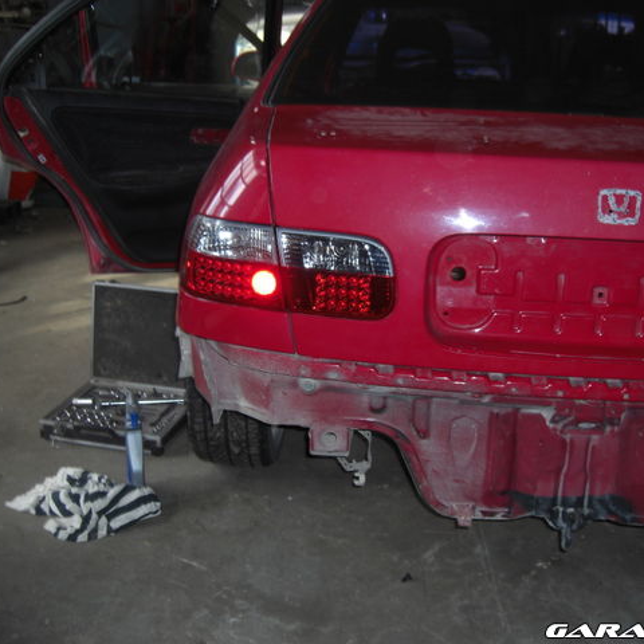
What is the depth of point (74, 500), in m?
2.332
